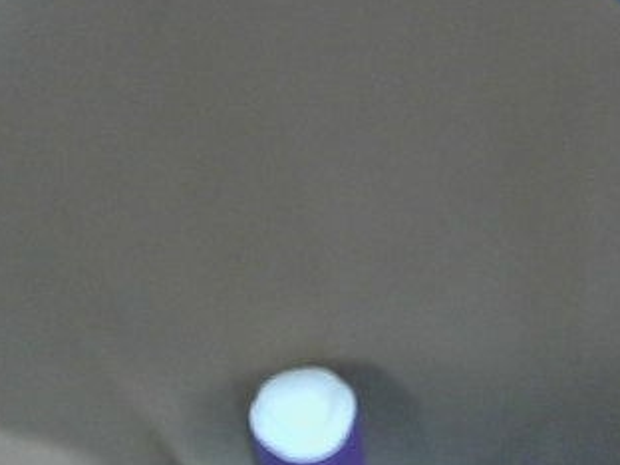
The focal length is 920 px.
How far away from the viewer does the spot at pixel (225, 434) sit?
About 14.5 cm.
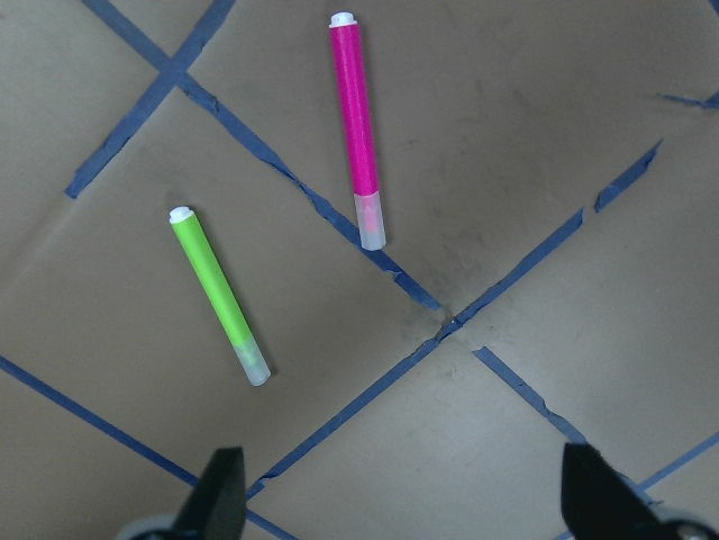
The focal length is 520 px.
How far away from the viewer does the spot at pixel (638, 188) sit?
About 32.6 cm.
